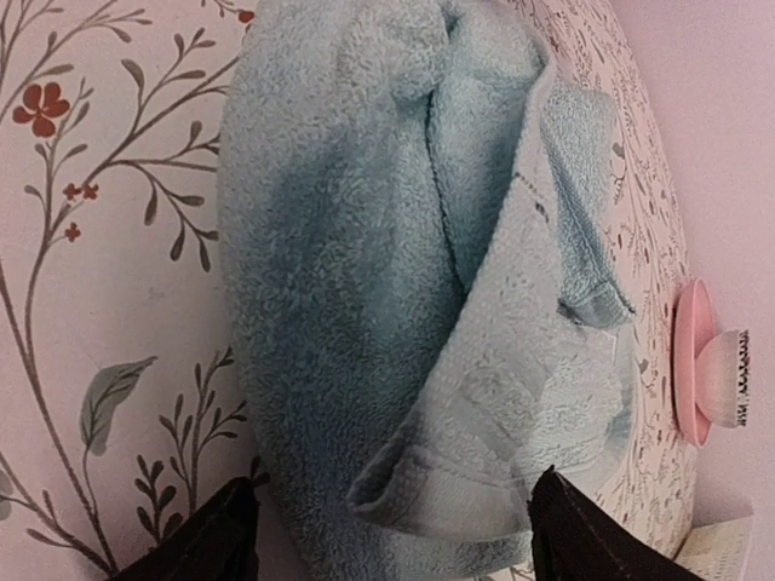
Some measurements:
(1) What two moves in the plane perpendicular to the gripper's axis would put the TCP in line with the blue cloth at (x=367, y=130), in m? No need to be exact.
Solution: Left by 0.01 m, then up by 0.08 m.
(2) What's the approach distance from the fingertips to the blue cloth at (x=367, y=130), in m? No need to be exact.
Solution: 0.04 m.
